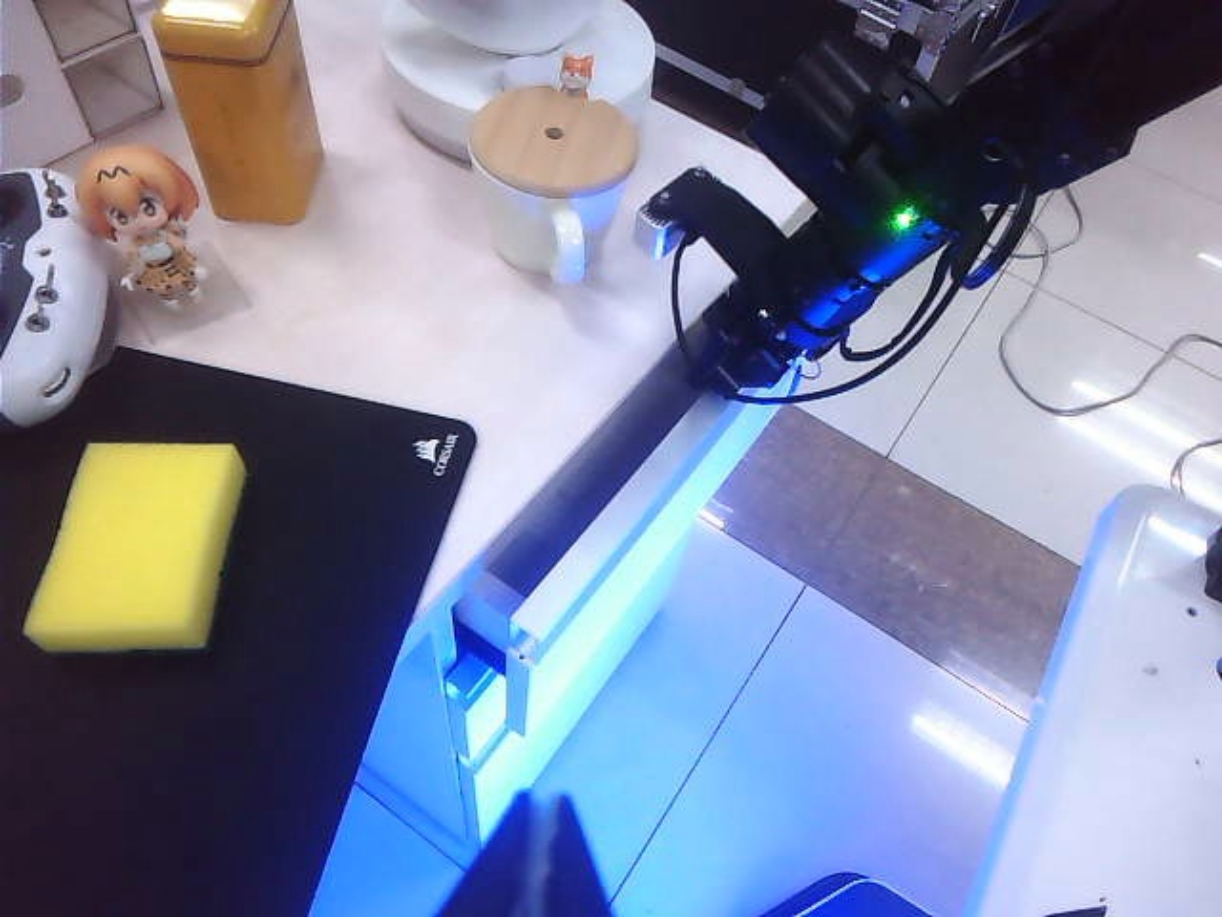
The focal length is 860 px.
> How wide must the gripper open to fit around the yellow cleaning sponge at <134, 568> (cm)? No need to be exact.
Roughly 7 cm.
